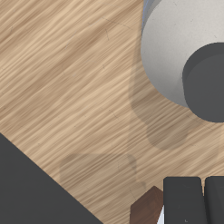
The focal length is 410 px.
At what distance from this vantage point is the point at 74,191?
0.38 m

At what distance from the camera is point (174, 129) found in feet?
1.10

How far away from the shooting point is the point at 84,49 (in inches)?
12.21

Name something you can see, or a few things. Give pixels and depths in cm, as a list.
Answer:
- bottle [206,34]: 16.9 cm
- block [144,219]: 34.2 cm

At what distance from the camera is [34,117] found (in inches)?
13.50

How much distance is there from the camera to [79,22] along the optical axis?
300mm

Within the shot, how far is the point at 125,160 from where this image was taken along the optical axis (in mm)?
357

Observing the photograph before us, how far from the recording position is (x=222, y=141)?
1.110 feet

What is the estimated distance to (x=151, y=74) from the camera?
202mm
